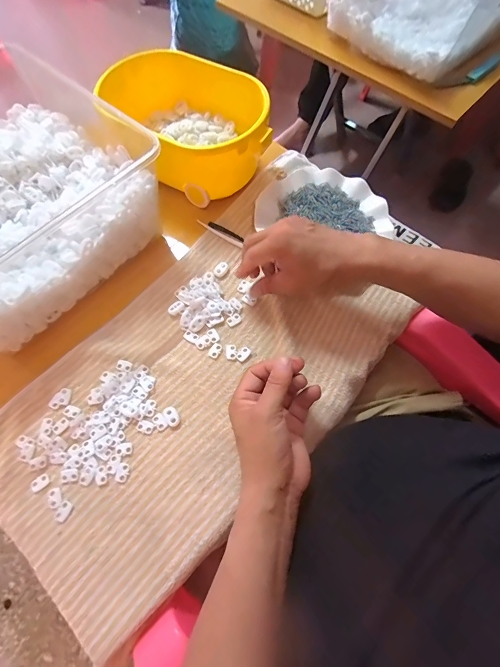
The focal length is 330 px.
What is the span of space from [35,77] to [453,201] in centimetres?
124.8

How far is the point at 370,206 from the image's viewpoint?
1.547 ft

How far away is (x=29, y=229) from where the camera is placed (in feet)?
1.253

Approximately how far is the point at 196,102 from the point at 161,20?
5.741ft

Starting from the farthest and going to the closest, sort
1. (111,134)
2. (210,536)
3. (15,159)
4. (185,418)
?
(111,134), (15,159), (185,418), (210,536)

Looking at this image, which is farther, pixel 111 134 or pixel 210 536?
pixel 111 134

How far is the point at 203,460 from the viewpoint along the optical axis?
35.1 cm

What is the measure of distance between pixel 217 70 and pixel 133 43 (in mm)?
2032

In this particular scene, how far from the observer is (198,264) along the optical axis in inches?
17.69

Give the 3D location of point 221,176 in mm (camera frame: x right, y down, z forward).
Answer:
(-38, -211, 441)

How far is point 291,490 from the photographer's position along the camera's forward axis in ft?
0.944

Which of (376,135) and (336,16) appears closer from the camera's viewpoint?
(336,16)

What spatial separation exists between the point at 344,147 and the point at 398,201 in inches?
11.81

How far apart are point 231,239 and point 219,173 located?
85mm

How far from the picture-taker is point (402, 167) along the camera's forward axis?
1157mm

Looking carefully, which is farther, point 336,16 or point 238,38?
point 238,38

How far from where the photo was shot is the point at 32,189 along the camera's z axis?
40.9 cm

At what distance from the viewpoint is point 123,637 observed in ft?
0.967

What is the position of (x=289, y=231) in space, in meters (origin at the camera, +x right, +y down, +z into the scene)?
(0.040, -0.103, 0.333)

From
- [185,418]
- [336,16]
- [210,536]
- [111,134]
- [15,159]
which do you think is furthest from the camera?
[336,16]

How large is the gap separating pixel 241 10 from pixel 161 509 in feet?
3.215

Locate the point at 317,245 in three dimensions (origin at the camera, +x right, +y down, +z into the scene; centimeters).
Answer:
(6.8, -8.8, 33.2)

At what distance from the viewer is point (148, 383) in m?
0.381
